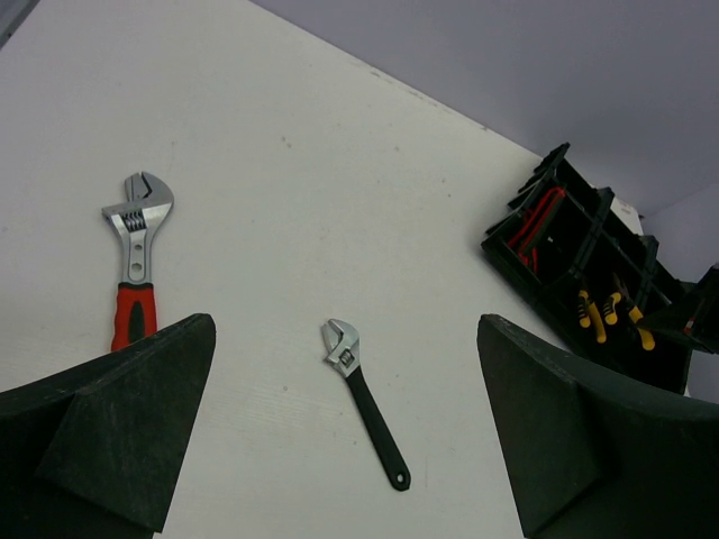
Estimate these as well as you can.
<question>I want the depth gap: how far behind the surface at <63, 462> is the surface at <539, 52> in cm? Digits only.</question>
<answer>60.9</answer>
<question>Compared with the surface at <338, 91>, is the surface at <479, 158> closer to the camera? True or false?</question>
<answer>false</answer>
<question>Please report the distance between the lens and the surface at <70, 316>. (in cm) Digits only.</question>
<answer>36.8</answer>
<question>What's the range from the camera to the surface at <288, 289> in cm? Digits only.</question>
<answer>47.7</answer>
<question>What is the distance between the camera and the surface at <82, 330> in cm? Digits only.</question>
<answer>36.8</answer>
